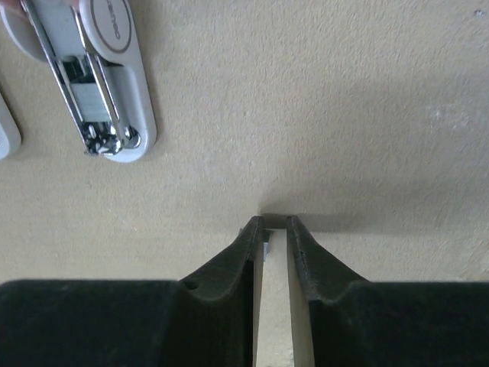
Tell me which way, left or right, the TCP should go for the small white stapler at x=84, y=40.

Easy: left.

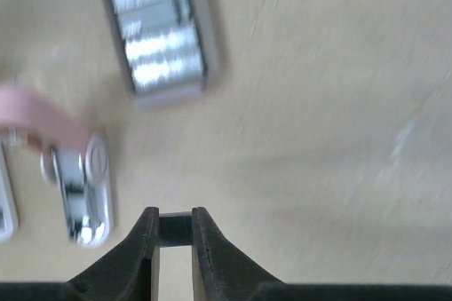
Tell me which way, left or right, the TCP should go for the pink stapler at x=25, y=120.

Easy: left.

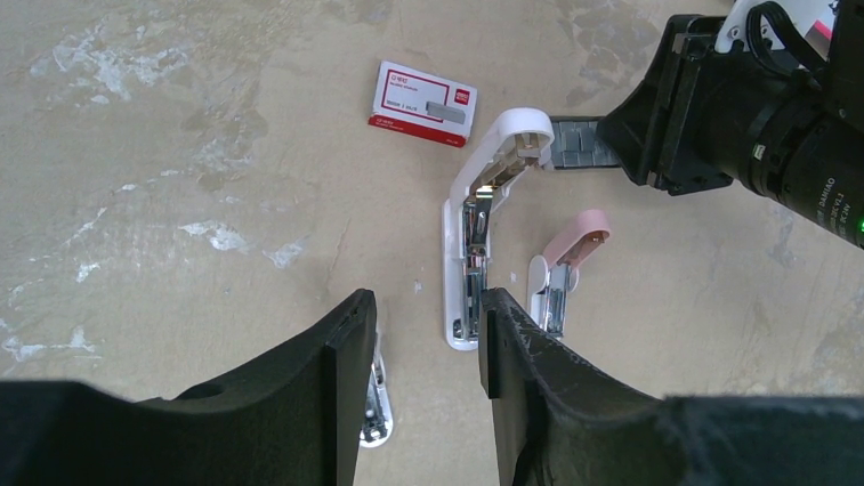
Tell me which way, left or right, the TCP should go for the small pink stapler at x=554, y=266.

Easy: right.

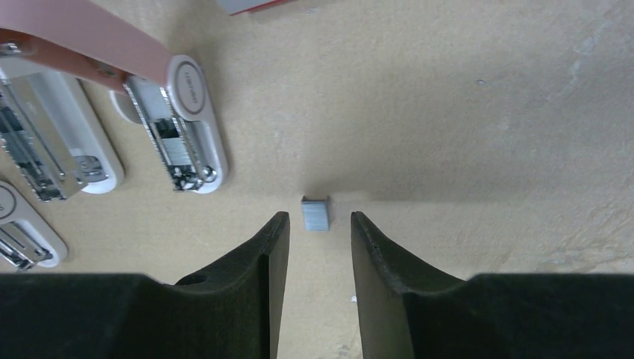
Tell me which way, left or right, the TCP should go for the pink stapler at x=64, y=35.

Easy: left.

